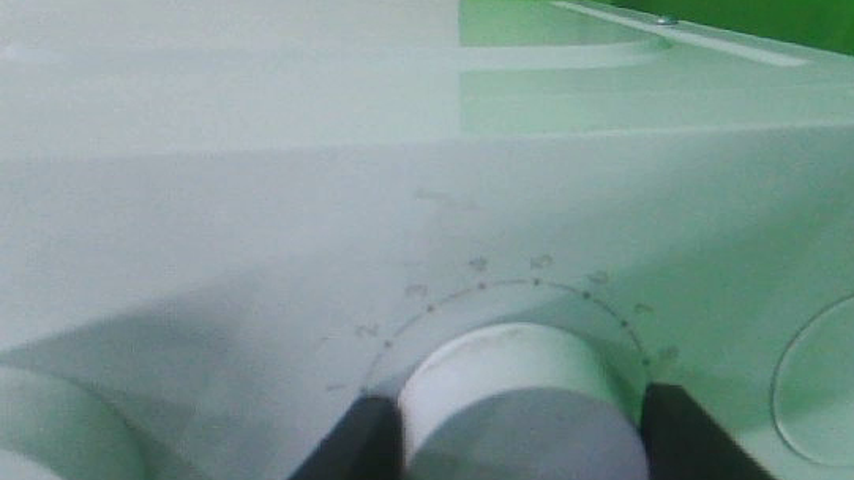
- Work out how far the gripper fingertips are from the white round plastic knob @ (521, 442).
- 1.5 centimetres.
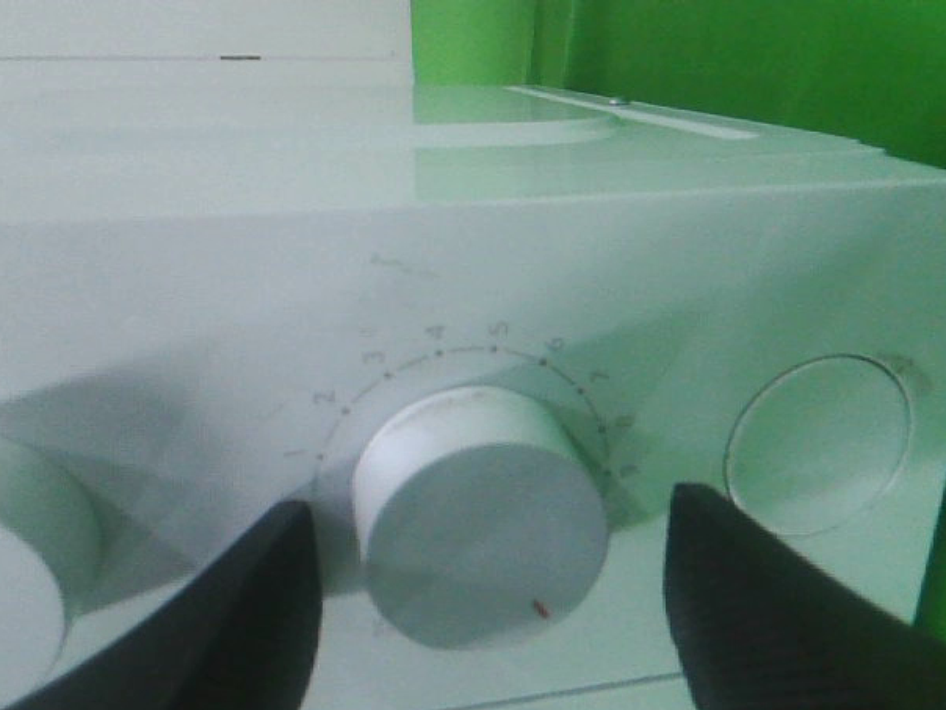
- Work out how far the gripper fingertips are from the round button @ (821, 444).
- 6.3 centimetres.
